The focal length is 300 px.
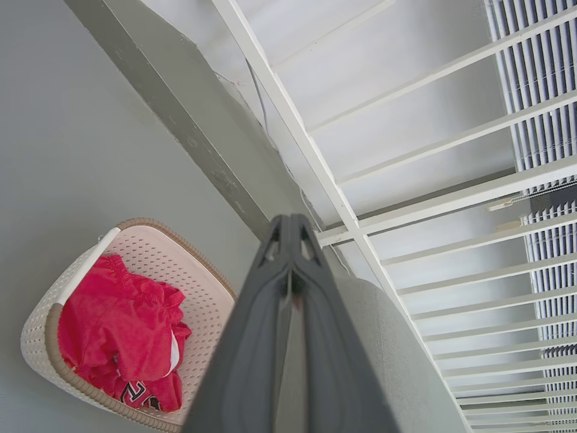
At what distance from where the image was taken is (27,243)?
1.233 feet

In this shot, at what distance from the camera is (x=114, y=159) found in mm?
531

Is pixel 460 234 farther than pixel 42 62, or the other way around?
pixel 460 234

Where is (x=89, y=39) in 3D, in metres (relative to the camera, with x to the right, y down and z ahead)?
(-0.406, -0.362, 0.553)

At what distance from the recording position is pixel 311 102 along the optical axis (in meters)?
0.97

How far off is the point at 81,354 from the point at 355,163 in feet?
3.21

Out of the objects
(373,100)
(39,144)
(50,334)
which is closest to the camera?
(50,334)

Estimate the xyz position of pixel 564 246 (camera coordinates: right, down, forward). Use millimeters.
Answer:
(904, 100, 951)

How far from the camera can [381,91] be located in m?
0.92

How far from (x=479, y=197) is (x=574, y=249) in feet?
1.43

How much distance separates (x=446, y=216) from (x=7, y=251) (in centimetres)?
121.9

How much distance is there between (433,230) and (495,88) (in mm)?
529

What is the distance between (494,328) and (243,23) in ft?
4.60

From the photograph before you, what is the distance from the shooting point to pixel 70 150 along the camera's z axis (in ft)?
1.52

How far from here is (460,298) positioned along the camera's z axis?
1204 millimetres

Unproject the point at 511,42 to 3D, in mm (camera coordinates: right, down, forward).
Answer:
(462, -360, 582)

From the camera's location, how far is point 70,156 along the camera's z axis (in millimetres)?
460

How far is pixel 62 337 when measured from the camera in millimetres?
328

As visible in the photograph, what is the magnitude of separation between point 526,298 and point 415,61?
0.93 m

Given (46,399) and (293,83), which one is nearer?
(46,399)

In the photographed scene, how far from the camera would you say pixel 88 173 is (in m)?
0.48

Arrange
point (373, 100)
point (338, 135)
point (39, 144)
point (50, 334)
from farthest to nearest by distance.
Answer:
point (338, 135) → point (373, 100) → point (39, 144) → point (50, 334)
